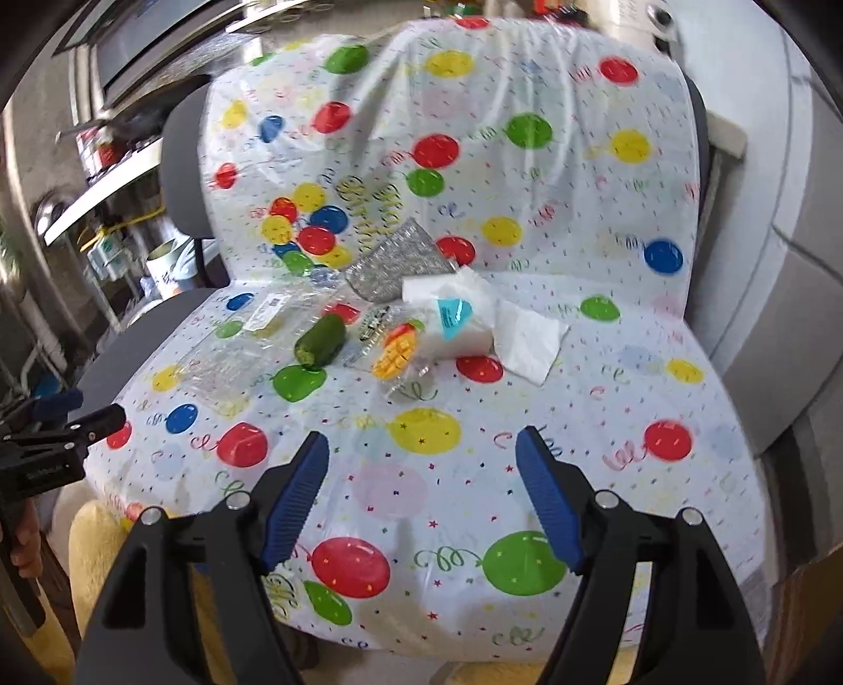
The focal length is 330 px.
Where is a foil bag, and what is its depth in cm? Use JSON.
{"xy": [395, 263], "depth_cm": 31.4}
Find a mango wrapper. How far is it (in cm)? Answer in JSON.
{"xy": [398, 353], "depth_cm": 23.9}
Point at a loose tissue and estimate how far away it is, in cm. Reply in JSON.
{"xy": [527, 343], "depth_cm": 30.1}
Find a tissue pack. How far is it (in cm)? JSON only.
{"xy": [452, 321], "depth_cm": 25.1}
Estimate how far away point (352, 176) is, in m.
0.323
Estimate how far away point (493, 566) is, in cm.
16.0
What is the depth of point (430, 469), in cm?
20.9
